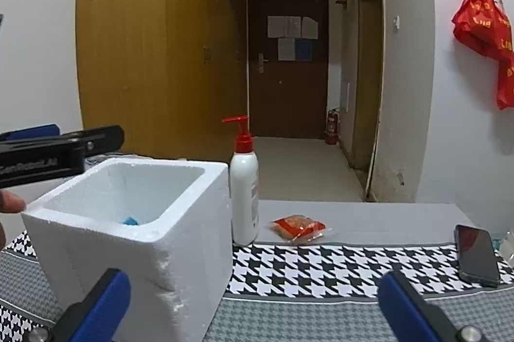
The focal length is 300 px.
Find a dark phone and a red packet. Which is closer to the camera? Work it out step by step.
Dark phone: at (478, 253), depth ~ 38.8 cm
Red packet: at (298, 228), depth ~ 47.9 cm
Compare the depths: 38.8 < 47.9
Closer to the camera: dark phone
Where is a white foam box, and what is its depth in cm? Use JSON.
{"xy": [136, 258], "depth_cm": 20.9}
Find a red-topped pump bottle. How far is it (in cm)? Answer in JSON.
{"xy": [244, 190], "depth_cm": 43.4}
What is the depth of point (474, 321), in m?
0.278
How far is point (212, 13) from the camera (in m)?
1.989
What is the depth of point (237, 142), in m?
0.433
